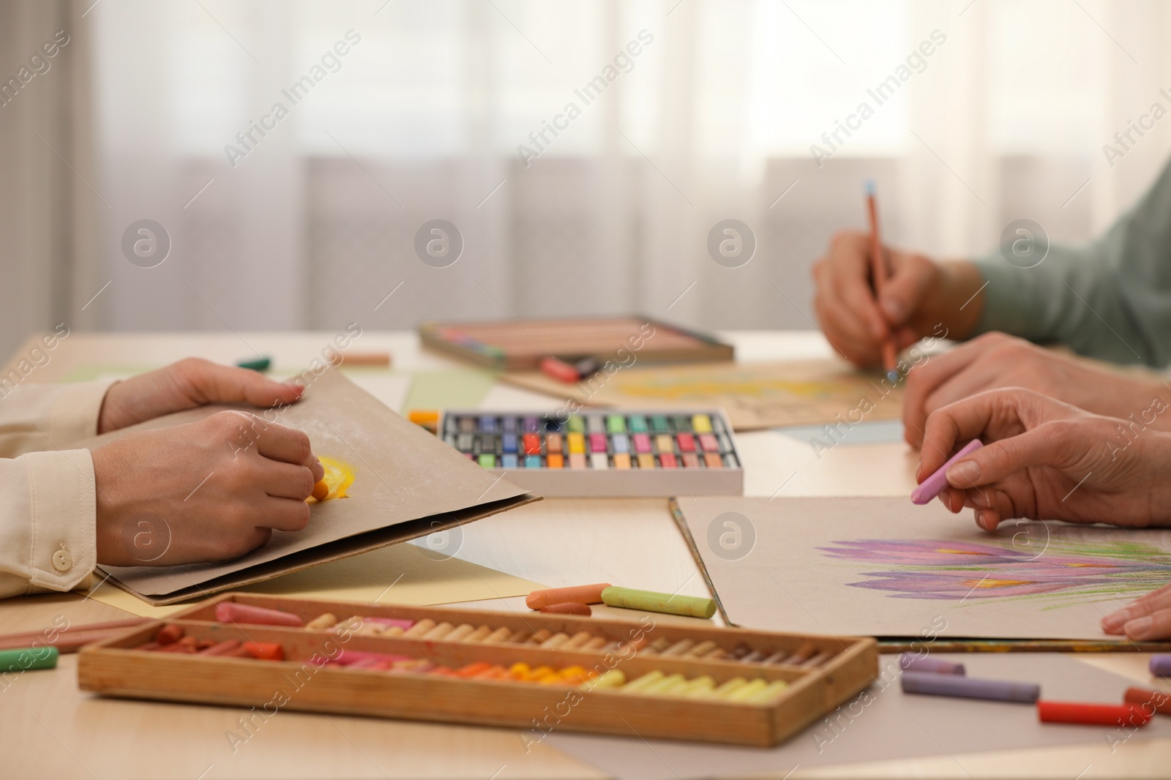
object width the purple pastel stick at pixel (x=970, y=688) (m) = 0.01
approx. length of the green pastel stick at pixel (x=659, y=602) (m) = 0.06
the green pastel stick at pixel (x=659, y=602) distance from viewpoint (m) = 0.89
the purple pastel stick at pixel (x=970, y=688) span (m) = 0.07
the wooden tray at pixel (x=481, y=694) measured length (m) = 0.36
